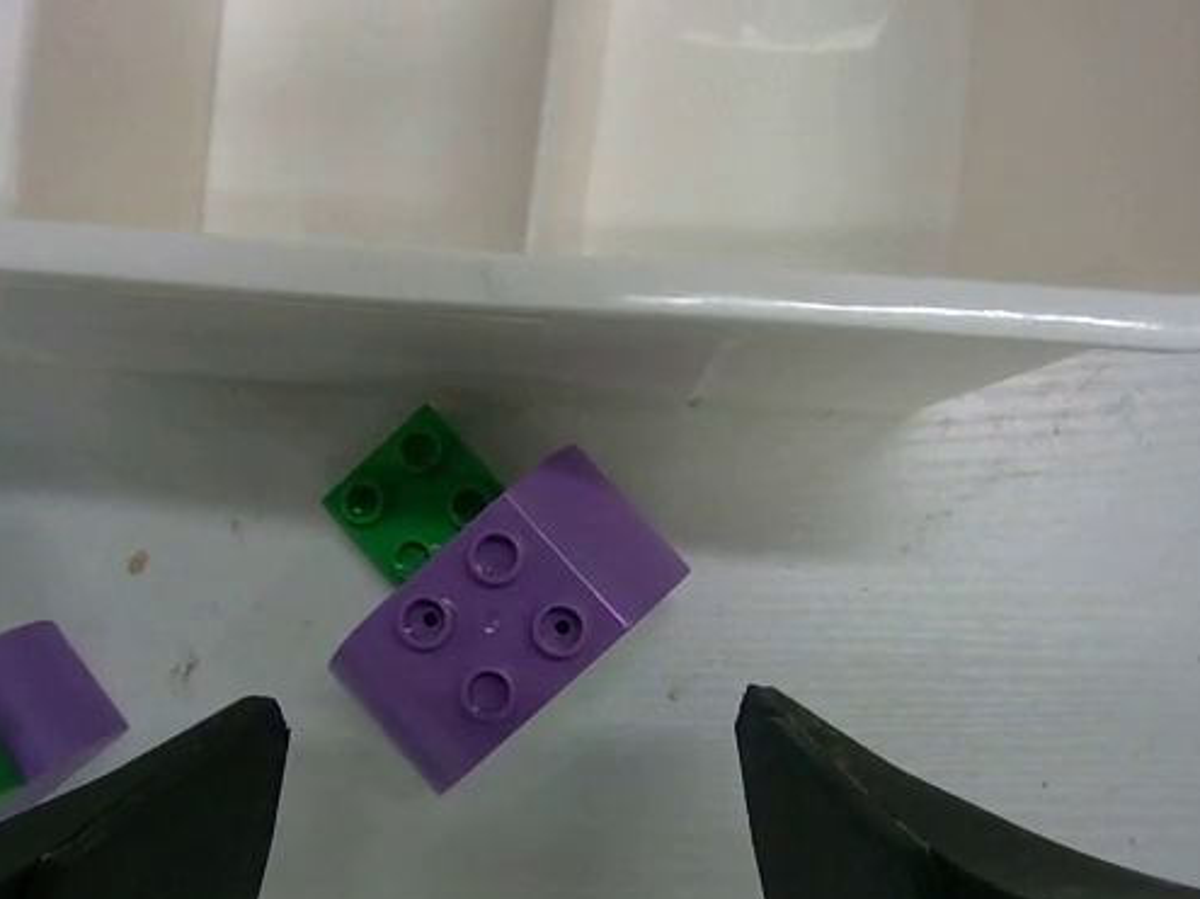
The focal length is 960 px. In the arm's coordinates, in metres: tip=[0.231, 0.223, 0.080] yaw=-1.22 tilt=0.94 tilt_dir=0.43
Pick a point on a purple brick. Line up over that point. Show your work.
Purple brick: at (546, 580)
Going straight down, the gripper lands at: (520, 707)
Error right in the image ≈ 0.005 m
Error up in the image ≈ 0.022 m
Image right, in the arm's axes = (cos(yaw), sin(yaw)) = (cos(-1.22), sin(-1.22)) = (0.344, -0.939)
Image up, in the arm's axes = (-sin(yaw), cos(yaw)) = (0.939, 0.344)
Move = error right * image right + error up * image up = 0.005 * (0.344, -0.939) + 0.022 * (0.939, 0.344) = (0.022, 0.003) m
New position = tip + move = (0.231, 0.223) + (0.022, 0.003) = (0.253, 0.226) m
Distance to move = sqrt(0.022^2 + 0.003^2) = 0.022 m
Lined up already (within 0.02 m)? 0.022 >= 0.02, so no
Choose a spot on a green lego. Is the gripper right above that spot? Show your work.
Green lego: at (423, 485)
Going straight down, the gripper lands at: (520, 707)
Error right in the image ≈ -0.025 m
Error up in the image ≈ 0.044 m
Image right, in the arm's axes = (cos(yaw), sin(yaw)) = (cos(-1.22), sin(-1.22)) = (0.344, -0.939)
Image up, in the arm's axes = (-sin(yaw), cos(yaw)) = (0.939, 0.344)
Move = error right * image right + error up * image up = -0.025 * (0.344, -0.939) + 0.044 * (0.939, 0.344) = (0.033, 0.039) m
New position = tip + move = (0.231, 0.223) + (0.033, 0.039) = (0.264, 0.262) m
Distance to move = sqrt(0.033^2 + 0.039^2) = 0.051 m
Lined up (within 0.02 m)? 0.051 >= 0.02, so no
